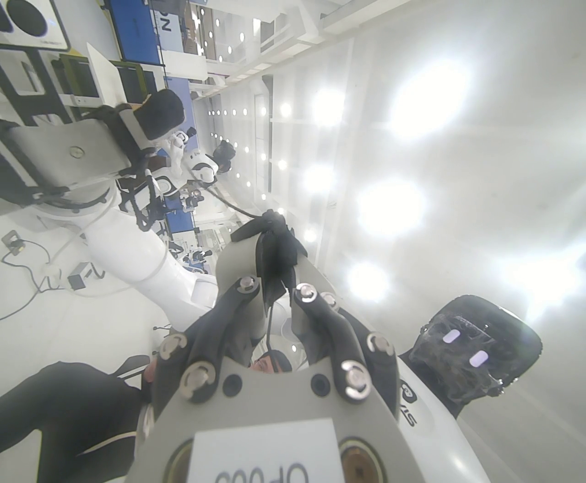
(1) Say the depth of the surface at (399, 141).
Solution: 3952 mm
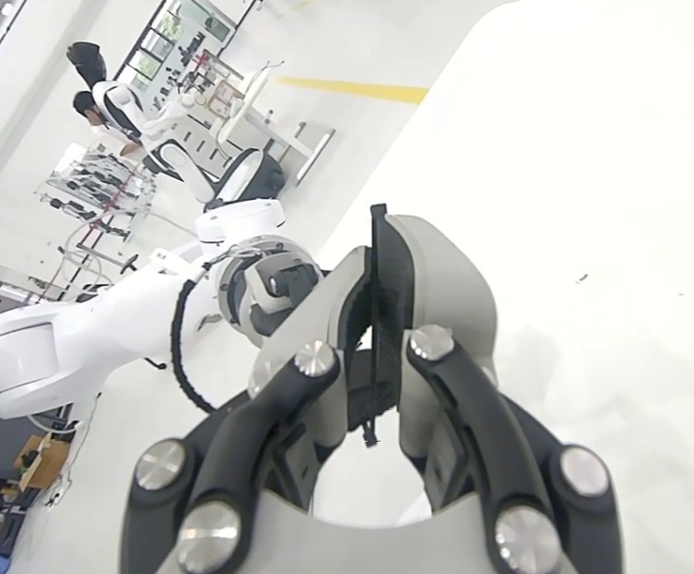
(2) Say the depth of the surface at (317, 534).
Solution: 68 mm
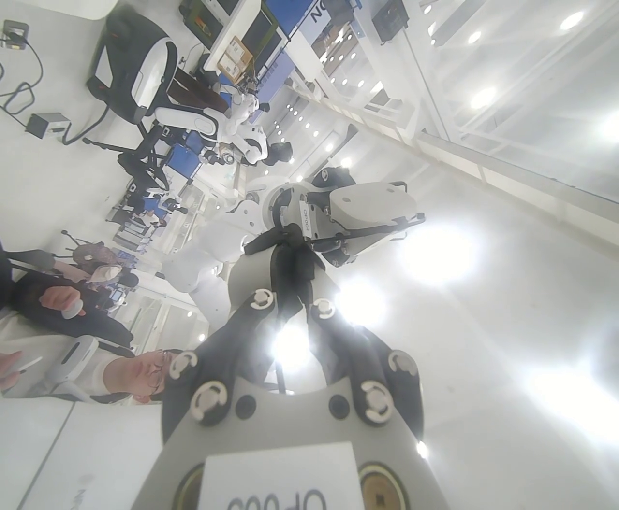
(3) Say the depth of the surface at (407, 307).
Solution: 4216 mm
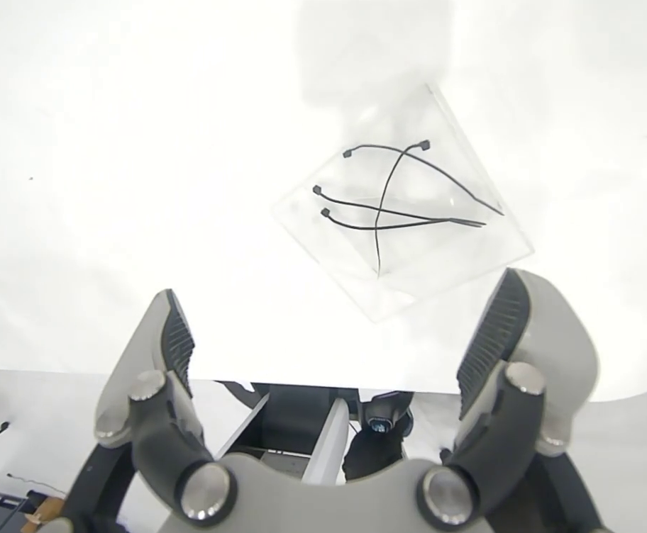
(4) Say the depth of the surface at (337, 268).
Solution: 225 mm
